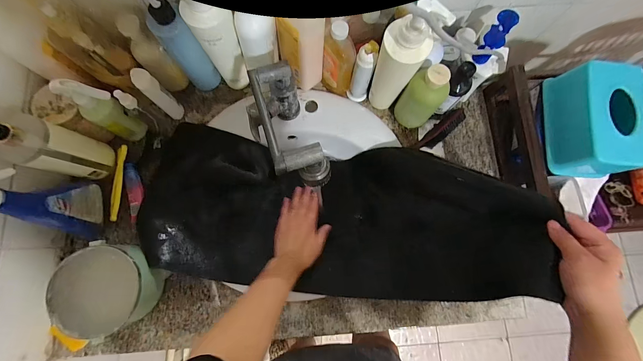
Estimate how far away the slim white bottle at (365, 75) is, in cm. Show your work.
Opposite edges: (371, 40), (354, 101)
Real span ≈ 12.4 cm
Apparent span = √((371 - 354)² + (101 - 40)²) = 63 px
Focal length ≈ 280 px
Depth = focal length × real span / apparent span = 280 × 12.4 / 63 = 55.1 cm
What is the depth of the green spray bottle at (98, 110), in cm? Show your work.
Opposite edges: (49, 82), (146, 133)
Real span ≈ 19.8 cm
Apparent span = √((146 - 49)² + (133 - 82)²) = 110 px
Depth = focal length × real span / apparent span = 280 × 19.8 / 110 = 50.4 cm
